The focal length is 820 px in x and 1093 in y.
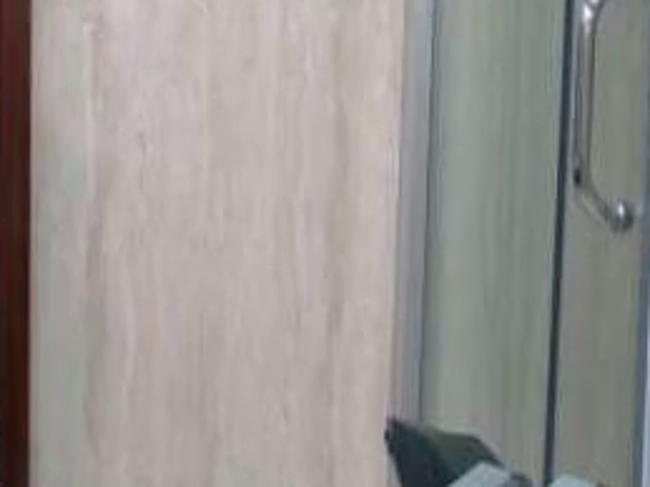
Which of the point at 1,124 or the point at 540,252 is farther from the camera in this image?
the point at 1,124

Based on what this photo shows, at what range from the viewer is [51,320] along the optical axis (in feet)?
3.499

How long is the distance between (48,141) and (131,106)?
4.58 inches

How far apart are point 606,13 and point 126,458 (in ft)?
2.353

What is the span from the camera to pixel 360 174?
3.727ft

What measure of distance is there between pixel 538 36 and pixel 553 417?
0.286m

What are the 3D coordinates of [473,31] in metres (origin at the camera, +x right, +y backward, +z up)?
(0.185, -1.106, 0.207)

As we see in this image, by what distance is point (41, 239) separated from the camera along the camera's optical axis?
3.452ft

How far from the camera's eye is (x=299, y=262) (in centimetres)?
113.1

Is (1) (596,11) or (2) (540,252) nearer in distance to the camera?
(1) (596,11)

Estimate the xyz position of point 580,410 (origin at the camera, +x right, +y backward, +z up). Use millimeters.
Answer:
(221, -803, -110)

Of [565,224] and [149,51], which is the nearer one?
[565,224]

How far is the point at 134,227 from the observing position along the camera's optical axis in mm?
1077

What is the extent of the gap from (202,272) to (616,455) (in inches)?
21.01

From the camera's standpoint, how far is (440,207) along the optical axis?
1140 mm

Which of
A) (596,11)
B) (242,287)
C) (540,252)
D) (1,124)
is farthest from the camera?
(242,287)

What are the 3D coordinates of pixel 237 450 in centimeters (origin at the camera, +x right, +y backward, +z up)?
(-12.3, -114.1, -21.3)

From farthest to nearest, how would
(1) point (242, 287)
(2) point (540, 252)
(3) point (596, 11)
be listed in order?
(1) point (242, 287)
(2) point (540, 252)
(3) point (596, 11)

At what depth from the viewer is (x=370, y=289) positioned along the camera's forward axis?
1.157m

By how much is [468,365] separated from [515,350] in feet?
0.712

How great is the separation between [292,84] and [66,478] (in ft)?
1.665

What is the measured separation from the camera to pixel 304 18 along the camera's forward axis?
1098 mm

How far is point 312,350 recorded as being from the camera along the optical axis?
45.21 inches
